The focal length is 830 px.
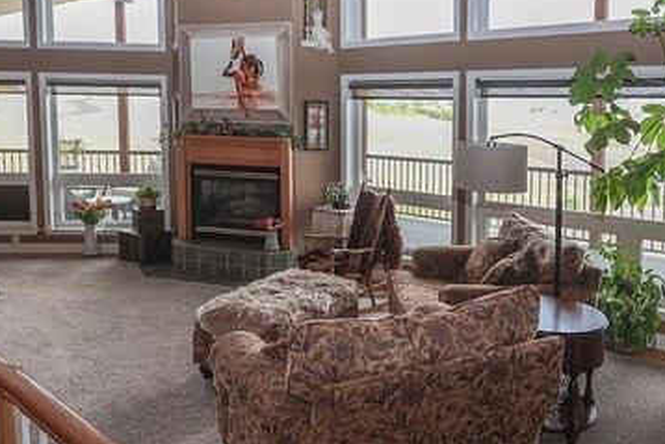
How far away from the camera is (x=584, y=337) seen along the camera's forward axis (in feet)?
12.7

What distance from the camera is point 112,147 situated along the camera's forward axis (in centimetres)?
946

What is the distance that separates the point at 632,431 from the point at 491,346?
5.29 ft

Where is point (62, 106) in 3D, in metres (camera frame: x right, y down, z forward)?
(-3.00, -1.27, 9.41)

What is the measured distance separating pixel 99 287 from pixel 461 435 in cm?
540

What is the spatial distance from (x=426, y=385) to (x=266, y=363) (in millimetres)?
668

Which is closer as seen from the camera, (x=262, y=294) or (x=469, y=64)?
(x=262, y=294)

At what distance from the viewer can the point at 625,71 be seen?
478cm

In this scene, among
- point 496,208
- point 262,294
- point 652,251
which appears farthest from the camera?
point 496,208

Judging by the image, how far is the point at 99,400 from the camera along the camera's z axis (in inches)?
186

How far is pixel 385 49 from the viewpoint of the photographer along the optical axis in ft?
25.4

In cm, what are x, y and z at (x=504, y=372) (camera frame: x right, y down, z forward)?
(66, 58, 314)

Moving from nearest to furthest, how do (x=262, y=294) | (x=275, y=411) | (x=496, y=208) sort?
(x=275, y=411) < (x=262, y=294) < (x=496, y=208)

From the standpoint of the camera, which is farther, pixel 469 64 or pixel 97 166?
pixel 97 166

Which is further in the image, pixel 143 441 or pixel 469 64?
pixel 469 64

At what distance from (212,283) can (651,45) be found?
14.5ft

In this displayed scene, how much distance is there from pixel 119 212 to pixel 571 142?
533 cm

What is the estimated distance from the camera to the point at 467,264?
5.98 meters

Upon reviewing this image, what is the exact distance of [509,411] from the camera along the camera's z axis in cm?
323

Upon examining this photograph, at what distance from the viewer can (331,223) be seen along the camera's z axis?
25.3ft

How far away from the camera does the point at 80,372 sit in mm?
5237

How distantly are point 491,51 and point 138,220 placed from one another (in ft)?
13.8

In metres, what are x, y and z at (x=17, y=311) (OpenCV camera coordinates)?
(-2.59, 0.74, 6.87)
